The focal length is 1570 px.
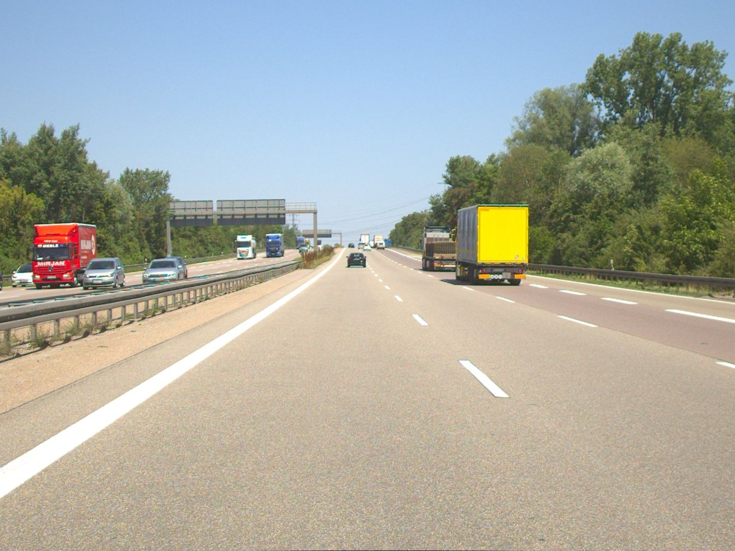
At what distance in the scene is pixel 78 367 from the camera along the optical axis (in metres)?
21.2

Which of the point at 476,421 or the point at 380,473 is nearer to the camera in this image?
the point at 380,473

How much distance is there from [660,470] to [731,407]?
5160mm

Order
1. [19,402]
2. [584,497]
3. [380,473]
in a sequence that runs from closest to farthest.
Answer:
[584,497] < [380,473] < [19,402]

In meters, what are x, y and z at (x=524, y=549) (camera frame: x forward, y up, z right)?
(8.23, -1.42, 0.82)

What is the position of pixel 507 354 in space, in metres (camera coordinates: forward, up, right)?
(24.55, -1.22, 2.19)

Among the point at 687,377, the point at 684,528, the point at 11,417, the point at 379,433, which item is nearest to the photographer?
the point at 684,528

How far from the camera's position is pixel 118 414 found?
586 inches

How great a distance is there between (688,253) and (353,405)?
204 feet

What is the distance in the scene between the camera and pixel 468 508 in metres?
9.59

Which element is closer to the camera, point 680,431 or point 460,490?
point 460,490

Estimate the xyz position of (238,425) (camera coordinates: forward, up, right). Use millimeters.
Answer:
(14085, -1333, -1157)

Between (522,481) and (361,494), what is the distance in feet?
3.87

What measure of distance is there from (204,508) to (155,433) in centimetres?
407

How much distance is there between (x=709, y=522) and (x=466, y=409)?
670 cm

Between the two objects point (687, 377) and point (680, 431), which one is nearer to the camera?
point (680, 431)

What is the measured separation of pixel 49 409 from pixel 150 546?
717 cm

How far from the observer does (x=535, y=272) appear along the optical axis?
77800mm

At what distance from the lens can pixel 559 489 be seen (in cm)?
1043

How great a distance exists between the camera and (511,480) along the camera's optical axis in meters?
10.8

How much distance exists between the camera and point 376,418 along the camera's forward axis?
48.6 ft

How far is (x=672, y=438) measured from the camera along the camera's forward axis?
44.3 ft

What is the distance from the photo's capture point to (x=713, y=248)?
7467cm
